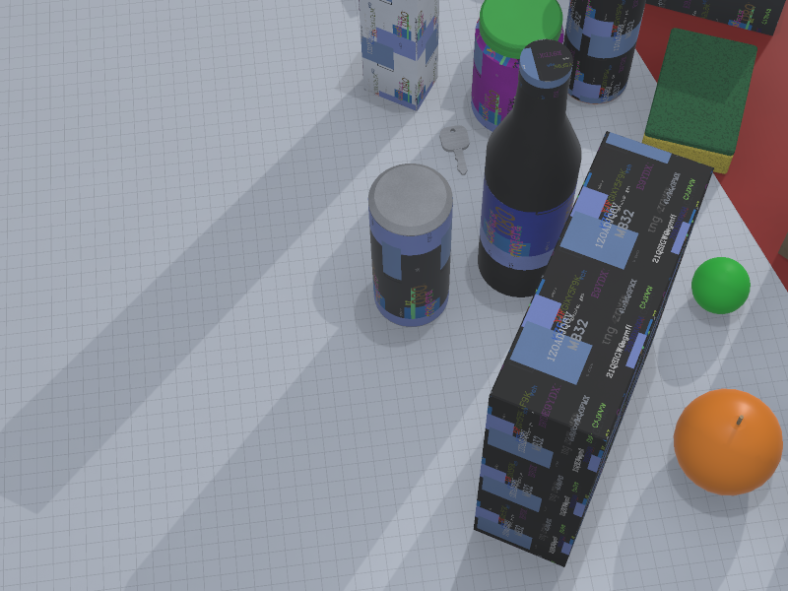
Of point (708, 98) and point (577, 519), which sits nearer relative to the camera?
point (577, 519)

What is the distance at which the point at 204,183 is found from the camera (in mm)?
996

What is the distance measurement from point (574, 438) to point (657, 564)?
21.8cm

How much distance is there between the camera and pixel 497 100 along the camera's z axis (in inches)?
38.21

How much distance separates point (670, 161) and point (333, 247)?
304 mm

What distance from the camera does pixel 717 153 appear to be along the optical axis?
0.97 meters

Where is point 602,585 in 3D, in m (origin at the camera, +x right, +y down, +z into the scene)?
(0.132, 0.184, 0.849)

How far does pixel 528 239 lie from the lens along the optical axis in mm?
875

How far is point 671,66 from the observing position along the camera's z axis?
100.2 centimetres

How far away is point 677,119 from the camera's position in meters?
0.98

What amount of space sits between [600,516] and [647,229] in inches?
9.24

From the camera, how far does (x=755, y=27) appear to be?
1.05 metres

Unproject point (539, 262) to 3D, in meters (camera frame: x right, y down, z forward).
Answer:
(0.098, -0.022, 0.905)

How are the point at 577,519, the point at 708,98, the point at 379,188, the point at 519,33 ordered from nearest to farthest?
the point at 577,519
the point at 379,188
the point at 519,33
the point at 708,98

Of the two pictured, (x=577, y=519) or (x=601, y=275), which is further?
(x=577, y=519)

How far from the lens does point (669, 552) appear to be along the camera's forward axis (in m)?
0.86

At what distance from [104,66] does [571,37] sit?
1.197 feet
